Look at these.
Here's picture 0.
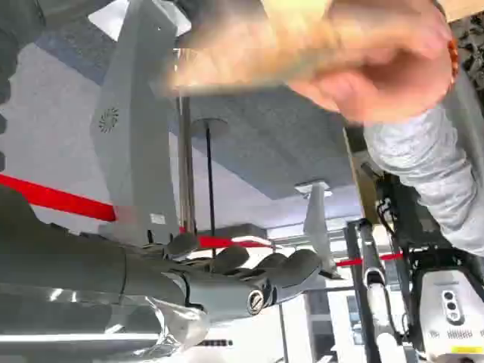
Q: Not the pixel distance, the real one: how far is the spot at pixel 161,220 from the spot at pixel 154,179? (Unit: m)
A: Roughly 0.13 m in a straight line.
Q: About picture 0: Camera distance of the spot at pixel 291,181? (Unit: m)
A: Around 3.55 m.
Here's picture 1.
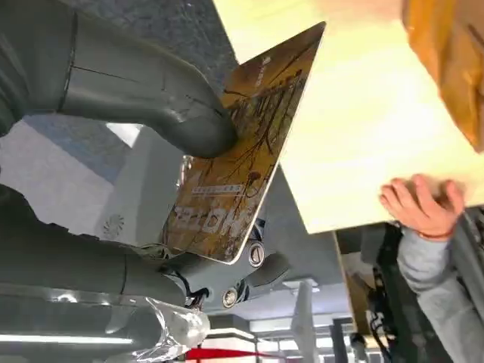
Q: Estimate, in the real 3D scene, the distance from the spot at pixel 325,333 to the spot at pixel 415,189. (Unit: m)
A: 5.85 m
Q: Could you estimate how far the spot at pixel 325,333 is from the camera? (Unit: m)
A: About 5.60 m.
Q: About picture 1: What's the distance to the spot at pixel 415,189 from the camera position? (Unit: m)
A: 0.48 m from the camera.
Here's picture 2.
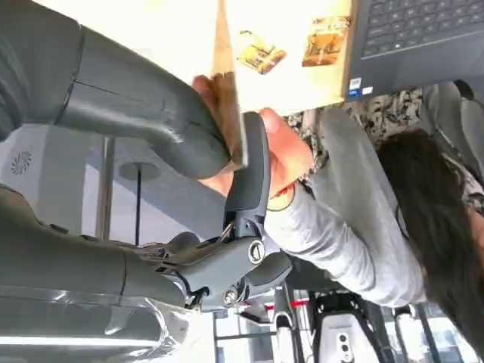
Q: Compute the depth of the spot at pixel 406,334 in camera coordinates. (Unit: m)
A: The spot at pixel 406,334 sits about 1.62 m away.
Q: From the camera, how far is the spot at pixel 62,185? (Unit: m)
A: It's 1.11 m away.
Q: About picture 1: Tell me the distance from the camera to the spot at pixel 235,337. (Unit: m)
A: Depth: 5.01 m.
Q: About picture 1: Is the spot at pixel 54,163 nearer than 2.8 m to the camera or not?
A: yes
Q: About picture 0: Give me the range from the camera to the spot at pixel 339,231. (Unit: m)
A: Roughly 6.00 m from the viewpoint.
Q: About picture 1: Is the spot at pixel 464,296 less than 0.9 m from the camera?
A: yes
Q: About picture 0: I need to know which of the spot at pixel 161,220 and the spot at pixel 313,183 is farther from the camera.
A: Farther: the spot at pixel 313,183
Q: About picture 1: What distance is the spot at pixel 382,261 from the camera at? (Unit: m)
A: It's roughly 0.94 m from the lens.
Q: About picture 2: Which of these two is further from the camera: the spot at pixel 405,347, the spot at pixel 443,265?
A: That's the spot at pixel 405,347.
